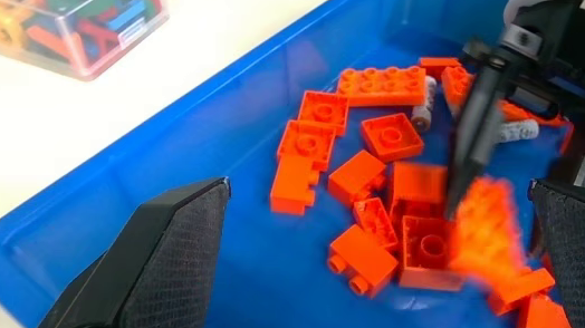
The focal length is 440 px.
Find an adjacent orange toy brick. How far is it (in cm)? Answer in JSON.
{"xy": [356, 258], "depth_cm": 20.7}
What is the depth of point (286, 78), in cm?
26.8
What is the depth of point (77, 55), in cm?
30.5
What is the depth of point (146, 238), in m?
0.07
